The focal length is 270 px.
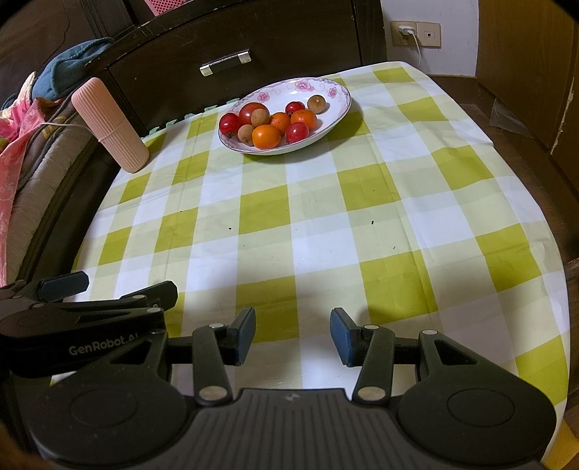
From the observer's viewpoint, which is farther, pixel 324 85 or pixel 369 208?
pixel 324 85

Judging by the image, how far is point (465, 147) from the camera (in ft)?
0.820

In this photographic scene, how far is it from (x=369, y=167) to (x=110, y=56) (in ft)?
1.667

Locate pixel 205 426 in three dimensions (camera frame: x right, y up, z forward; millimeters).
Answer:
(-18, -36, 45)

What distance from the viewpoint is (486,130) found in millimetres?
656

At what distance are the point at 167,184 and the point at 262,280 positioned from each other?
0.231 meters

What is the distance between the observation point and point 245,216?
0.953 feet

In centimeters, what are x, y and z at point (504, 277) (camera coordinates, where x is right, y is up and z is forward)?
(18.3, -2.2, 17.8)

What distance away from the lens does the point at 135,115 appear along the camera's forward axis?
17.74 inches

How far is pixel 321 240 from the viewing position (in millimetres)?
251

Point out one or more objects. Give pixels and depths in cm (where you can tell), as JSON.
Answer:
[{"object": "charger", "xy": [406, 30]}, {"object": "ribbed pink cylinder", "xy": [110, 124], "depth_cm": 31.8}, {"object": "handle", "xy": [226, 62], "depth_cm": 36.3}]

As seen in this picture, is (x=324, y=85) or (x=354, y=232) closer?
(x=354, y=232)

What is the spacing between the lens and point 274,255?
0.256 meters

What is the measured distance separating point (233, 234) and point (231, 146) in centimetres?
12.0

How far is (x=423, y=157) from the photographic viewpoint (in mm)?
265

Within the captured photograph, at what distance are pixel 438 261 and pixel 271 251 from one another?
0.154 metres

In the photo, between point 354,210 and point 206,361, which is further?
point 354,210

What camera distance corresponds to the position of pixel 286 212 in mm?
279
